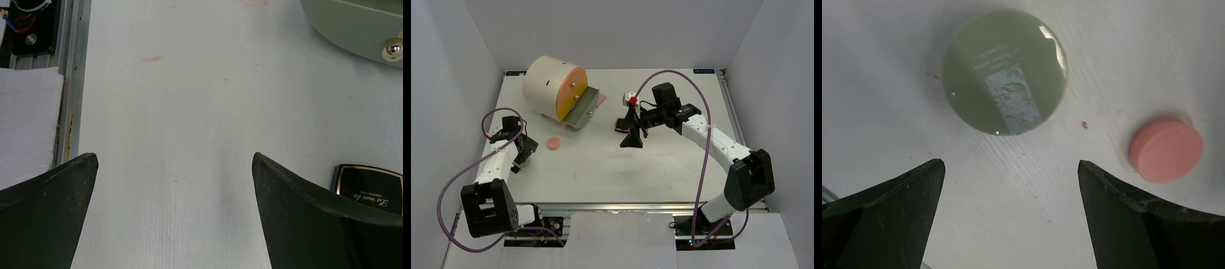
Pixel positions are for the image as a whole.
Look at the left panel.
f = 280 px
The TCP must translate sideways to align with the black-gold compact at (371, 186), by 19.7 cm to the right.
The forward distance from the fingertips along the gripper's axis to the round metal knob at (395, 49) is 15.4 cm.
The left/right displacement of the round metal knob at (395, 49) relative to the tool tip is 21.2 cm to the right.
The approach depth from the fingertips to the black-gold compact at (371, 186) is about 5.4 cm.
